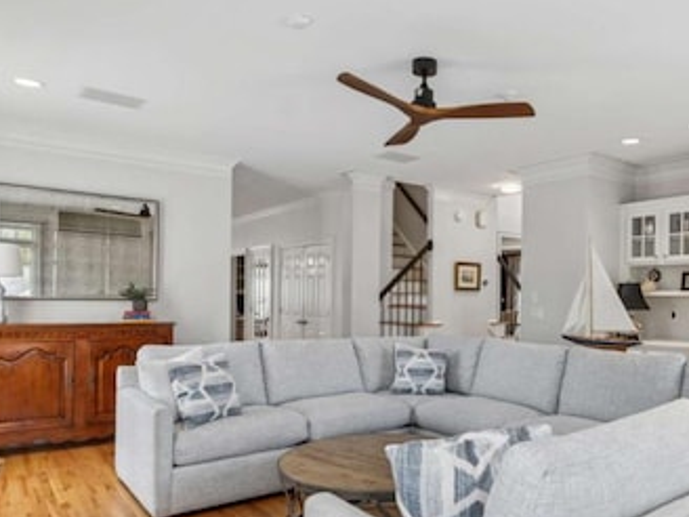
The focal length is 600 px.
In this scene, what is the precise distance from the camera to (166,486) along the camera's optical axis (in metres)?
3.12

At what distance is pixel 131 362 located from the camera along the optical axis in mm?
4990

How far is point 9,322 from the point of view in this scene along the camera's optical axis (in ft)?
16.4

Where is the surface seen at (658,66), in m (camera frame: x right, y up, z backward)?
(1.72, 1.05, -3.17)

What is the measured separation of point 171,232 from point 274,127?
1.57 m

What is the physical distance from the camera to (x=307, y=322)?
7.72 metres

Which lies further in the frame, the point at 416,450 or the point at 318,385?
the point at 318,385

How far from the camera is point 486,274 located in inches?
290

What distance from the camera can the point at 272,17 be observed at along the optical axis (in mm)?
2934

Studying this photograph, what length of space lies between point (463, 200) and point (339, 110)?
130 inches

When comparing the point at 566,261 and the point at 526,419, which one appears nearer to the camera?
the point at 526,419

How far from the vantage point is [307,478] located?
8.09 ft

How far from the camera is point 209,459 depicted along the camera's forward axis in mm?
3243

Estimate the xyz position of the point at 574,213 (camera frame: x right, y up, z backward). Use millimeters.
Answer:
(2076, 406, -5216)

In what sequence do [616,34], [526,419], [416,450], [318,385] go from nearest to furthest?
[416,450], [616,34], [526,419], [318,385]

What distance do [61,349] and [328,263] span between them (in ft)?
10.5

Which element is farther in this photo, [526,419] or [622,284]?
[622,284]

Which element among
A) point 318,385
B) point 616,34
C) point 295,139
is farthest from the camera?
point 295,139

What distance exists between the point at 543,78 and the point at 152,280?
146 inches

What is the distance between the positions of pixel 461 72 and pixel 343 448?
2.13 m

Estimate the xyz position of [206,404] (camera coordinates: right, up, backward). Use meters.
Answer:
(-0.73, -0.81, -3.41)

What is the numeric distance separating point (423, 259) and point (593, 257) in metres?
3.47

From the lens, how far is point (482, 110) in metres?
3.15
